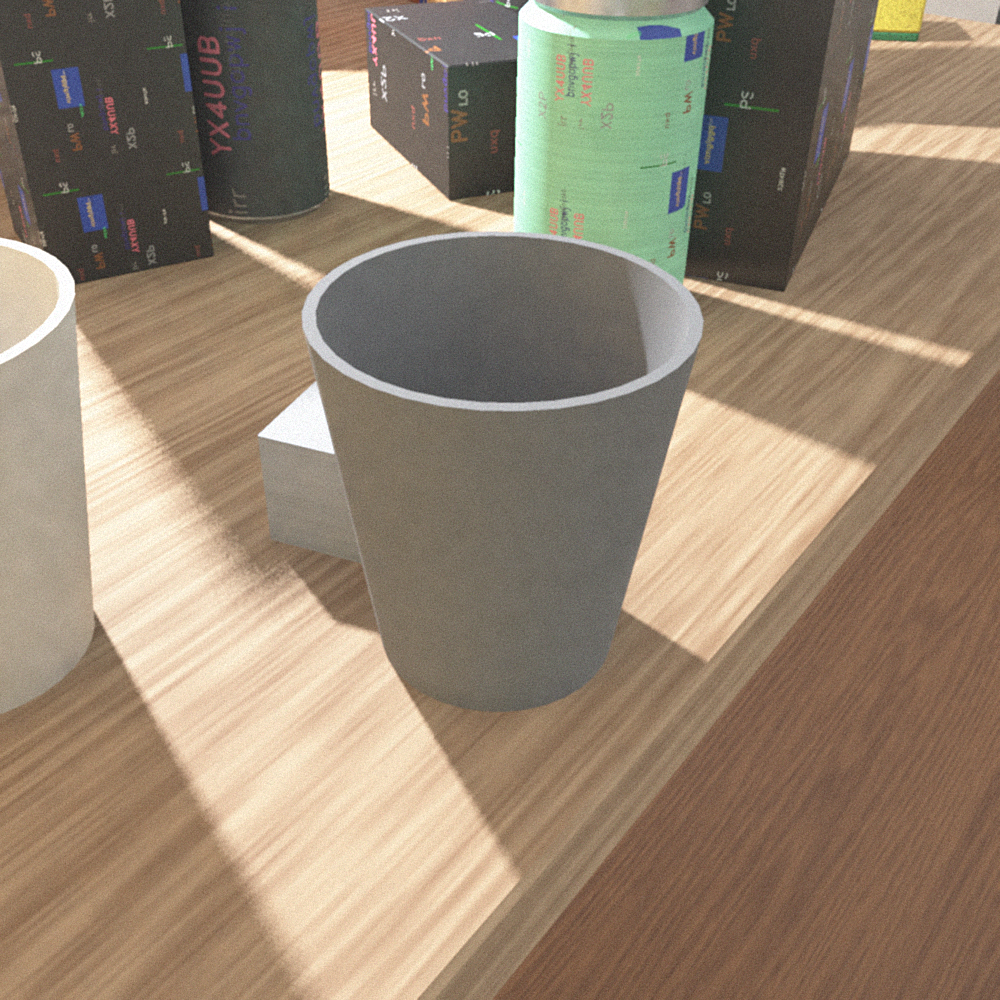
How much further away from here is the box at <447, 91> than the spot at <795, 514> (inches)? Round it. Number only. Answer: 7
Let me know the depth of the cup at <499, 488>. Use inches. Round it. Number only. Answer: 9
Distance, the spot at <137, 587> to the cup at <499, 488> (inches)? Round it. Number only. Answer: 5
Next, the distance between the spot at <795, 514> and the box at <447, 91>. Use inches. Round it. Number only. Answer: 12
